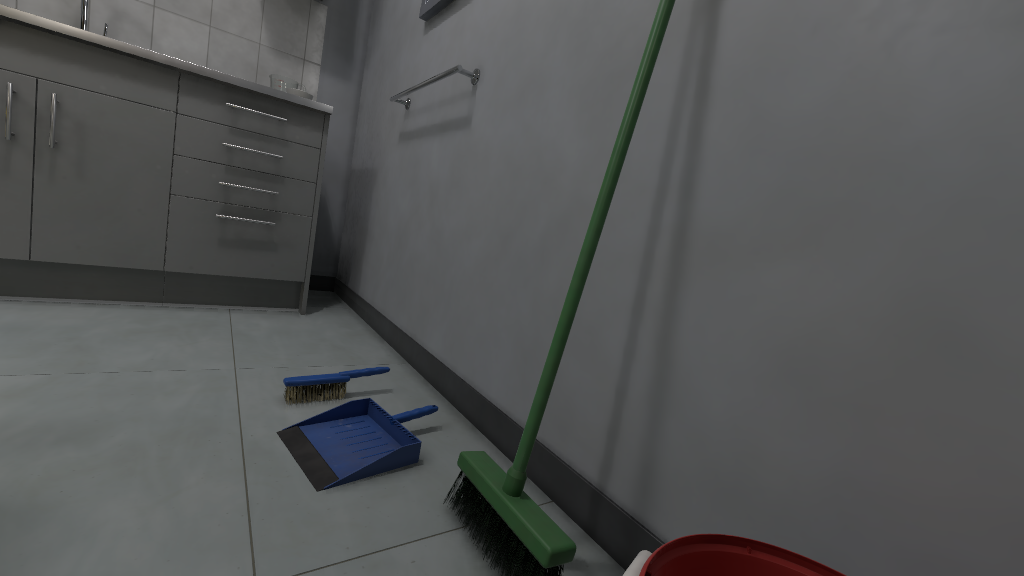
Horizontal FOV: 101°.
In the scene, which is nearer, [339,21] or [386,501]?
[386,501]

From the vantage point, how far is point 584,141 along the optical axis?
0.89 m

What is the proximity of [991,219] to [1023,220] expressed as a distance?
0.80 inches

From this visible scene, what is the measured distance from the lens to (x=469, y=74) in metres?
1.28

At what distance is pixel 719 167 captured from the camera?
64.6cm

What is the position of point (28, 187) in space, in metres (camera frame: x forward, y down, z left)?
(1.365, -0.324, 1.558)

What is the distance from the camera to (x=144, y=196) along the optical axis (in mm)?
1526

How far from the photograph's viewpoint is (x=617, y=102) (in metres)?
0.82

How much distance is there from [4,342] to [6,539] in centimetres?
89.2

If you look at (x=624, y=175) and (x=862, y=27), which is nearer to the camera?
(x=862, y=27)

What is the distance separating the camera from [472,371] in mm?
1185

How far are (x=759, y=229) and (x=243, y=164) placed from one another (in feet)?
5.96

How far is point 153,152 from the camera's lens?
151.6cm

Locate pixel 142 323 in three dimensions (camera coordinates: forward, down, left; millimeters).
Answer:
(1446, 121, 1260)

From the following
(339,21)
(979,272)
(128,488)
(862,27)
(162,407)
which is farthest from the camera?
(339,21)

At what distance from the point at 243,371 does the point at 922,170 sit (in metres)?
1.48

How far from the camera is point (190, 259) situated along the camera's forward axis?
64.50 inches

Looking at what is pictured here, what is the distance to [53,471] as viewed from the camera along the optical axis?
70.6 cm

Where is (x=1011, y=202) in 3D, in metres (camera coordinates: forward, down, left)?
(0.407, -0.082, -0.479)

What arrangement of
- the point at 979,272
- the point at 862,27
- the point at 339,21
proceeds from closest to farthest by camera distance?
the point at 979,272 < the point at 862,27 < the point at 339,21

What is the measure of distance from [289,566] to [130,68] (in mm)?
1720

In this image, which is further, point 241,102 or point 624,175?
point 241,102

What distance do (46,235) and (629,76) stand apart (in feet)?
6.19
